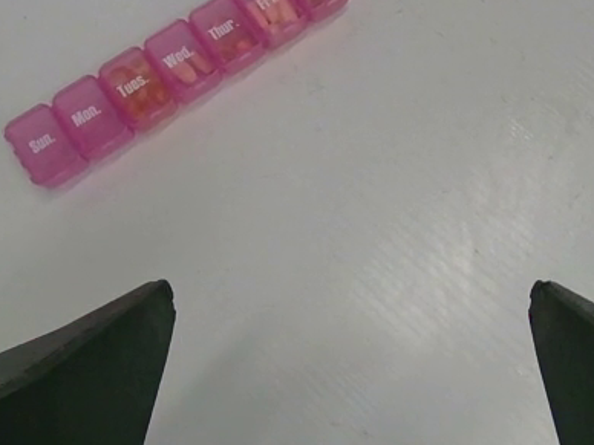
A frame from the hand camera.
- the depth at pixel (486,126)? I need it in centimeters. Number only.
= 32.3
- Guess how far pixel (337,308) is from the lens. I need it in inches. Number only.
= 12.2
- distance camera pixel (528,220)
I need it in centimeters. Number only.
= 30.9
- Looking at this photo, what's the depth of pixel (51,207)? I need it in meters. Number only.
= 0.340
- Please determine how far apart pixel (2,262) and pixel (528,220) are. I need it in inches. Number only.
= 11.1
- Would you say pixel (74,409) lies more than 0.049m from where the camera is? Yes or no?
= Yes.
